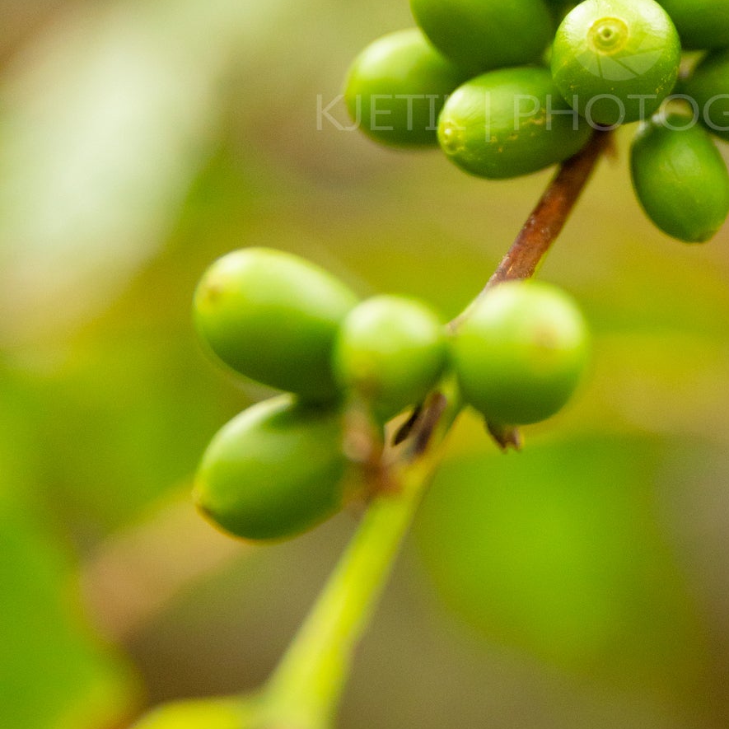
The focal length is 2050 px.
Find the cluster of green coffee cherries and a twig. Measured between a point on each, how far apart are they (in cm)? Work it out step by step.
Cluster of green coffee cherries: pixel (612, 38), depth ≈ 16.5 cm
Twig: pixel (551, 212), depth ≈ 16.9 cm
Gap across the image ≈ 1.5 cm
Depth gap = 16.9 - 16.5 = 0.4 cm
Straight-line distance = √(gap across the image² + depth gap²) = √(1.5² + 0.4²) = 1.6 cm
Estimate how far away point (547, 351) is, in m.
0.16
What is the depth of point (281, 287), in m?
0.17
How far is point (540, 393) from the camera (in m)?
0.16
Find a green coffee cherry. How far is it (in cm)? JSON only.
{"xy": [273, 320], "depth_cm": 16.6}
